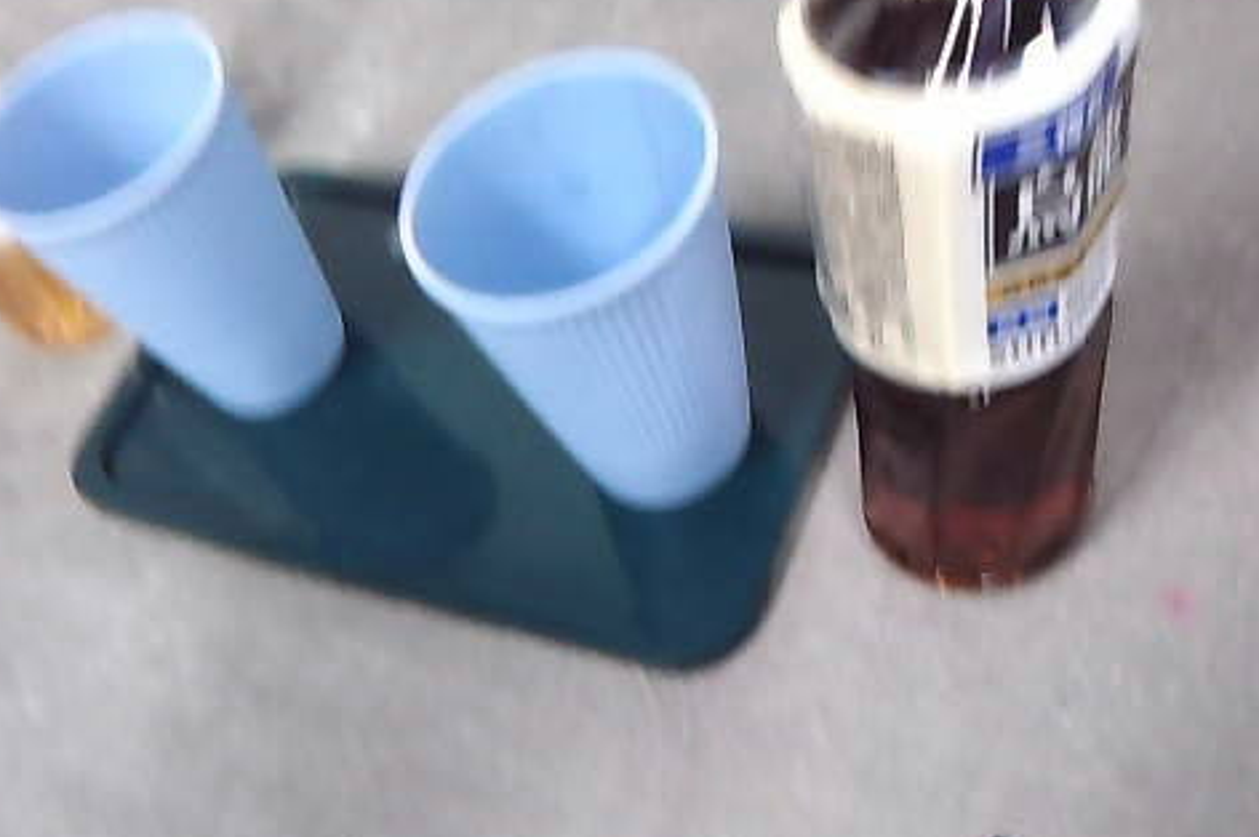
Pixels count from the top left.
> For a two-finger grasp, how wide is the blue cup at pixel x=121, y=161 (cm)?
6.9 centimetres
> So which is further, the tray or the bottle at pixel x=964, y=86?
The tray
